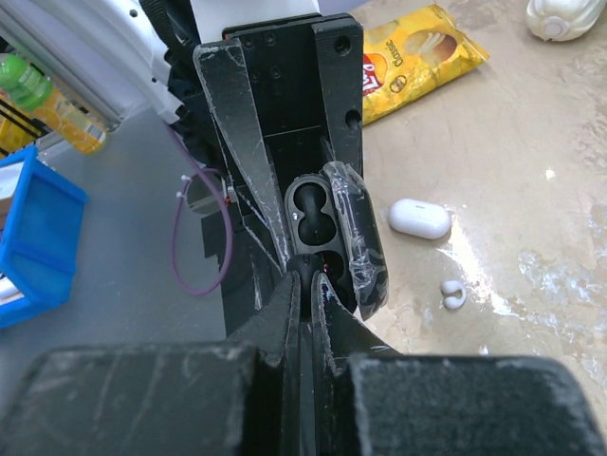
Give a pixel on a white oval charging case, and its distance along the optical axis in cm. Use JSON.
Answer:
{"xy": [419, 218], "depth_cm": 39.7}

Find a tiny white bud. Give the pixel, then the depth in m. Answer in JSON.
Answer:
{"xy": [452, 295], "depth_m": 0.373}

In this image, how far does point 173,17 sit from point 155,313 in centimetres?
37.3

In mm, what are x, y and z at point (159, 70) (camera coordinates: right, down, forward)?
(-125, -134, 306)

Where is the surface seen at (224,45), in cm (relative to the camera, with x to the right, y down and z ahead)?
(-3.7, -8.0, 15.6)

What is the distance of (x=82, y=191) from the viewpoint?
25.03 inches

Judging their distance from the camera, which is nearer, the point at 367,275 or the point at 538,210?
the point at 367,275

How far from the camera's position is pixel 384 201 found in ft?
1.472

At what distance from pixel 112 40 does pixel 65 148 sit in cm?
50.3

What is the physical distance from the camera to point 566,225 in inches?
14.40

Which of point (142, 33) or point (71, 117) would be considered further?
point (71, 117)

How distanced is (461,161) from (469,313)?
18.1 cm

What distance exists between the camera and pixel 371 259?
0.472 feet

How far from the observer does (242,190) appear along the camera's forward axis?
0.200 meters

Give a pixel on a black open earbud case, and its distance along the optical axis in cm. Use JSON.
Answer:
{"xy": [314, 220], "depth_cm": 16.2}

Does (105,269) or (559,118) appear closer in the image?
(559,118)

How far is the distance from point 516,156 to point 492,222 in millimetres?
88

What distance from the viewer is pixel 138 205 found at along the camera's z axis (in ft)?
1.942

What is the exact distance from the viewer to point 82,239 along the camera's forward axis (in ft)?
1.976

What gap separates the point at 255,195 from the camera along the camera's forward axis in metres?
0.169
